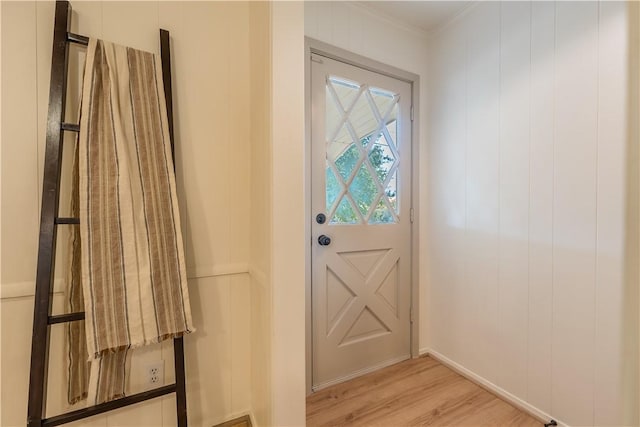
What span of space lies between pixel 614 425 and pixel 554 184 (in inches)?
45.5

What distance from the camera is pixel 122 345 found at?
112 cm

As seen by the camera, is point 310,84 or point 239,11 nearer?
point 239,11

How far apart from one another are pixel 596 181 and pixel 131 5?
7.44 feet

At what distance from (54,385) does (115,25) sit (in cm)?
150

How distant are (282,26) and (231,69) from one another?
1.42 ft

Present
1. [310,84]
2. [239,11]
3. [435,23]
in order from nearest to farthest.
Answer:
[239,11] → [310,84] → [435,23]

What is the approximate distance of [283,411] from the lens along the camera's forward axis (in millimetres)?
1191

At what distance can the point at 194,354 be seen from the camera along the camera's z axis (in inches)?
56.6

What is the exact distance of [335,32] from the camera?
6.20 feet

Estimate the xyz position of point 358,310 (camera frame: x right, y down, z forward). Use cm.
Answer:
(27, 68, 206)

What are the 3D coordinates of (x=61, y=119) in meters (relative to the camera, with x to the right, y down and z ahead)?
(-0.99, -0.36, 1.13)

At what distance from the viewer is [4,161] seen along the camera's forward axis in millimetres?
1097

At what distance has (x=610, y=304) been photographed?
4.49 feet

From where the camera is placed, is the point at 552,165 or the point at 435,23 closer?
the point at 552,165

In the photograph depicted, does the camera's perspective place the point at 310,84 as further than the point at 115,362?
Yes

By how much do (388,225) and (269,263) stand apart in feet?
3.92

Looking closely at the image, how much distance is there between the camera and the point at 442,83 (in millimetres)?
2180

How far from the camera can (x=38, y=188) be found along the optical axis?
3.76ft

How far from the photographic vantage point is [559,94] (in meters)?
1.53

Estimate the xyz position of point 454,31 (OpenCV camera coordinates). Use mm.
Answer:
(953, -1289, 2090)

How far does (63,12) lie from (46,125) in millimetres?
436

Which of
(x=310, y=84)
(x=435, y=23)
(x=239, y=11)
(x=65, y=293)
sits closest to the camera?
(x=65, y=293)
